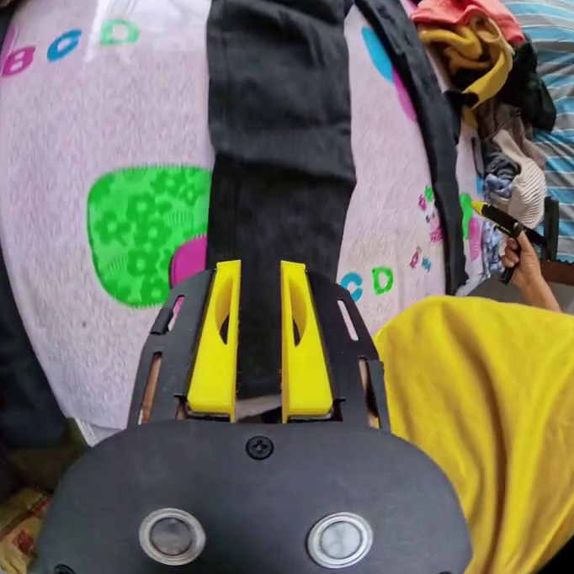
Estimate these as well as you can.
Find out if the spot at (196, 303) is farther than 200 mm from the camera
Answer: No
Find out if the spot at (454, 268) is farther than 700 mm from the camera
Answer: No
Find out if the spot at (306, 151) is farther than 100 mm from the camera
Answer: Yes
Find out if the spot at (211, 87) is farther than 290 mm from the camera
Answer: No
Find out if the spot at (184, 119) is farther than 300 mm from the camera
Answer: No
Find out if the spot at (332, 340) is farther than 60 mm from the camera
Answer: Yes
